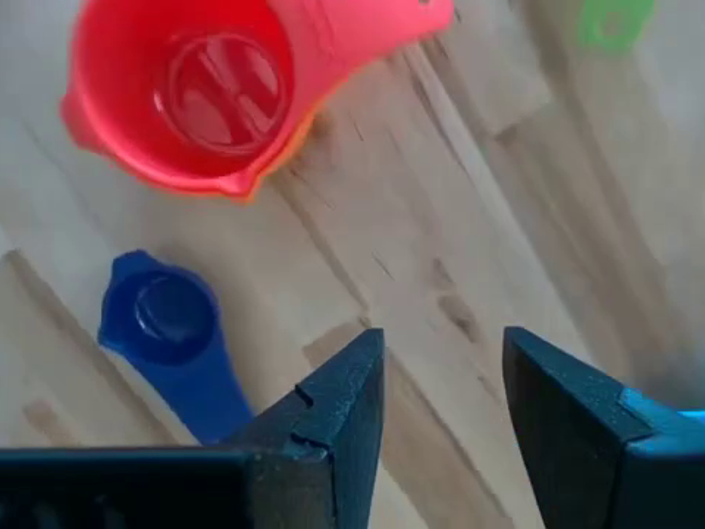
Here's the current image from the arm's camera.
### The red cup at (x=181, y=96) and the spot at (x=24, y=240): distance? No need to be exact.
About 11 centimeters.

### What depth does the camera see the spot at (x=335, y=254) at? No need to be exact.
About 25 centimeters.

### How far does the camera sit from the red cup at (x=181, y=96)? No need to be exact.
About 22 centimeters.

### Estimate the camera's range to the spot at (x=335, y=100). No need to be exact.
About 23 centimeters.

### Please tell me the depth of the spot at (x=626, y=319) as seen from the camera. No need to be exact.
About 24 centimeters.

### How far are the spot at (x=626, y=319) and the spot at (x=485, y=218) from each other? No need to be exact.
About 10 centimeters.

### Q: distance between the spot at (x=335, y=100) and the spot at (x=335, y=254)? No need to be exact.
About 8 centimeters.

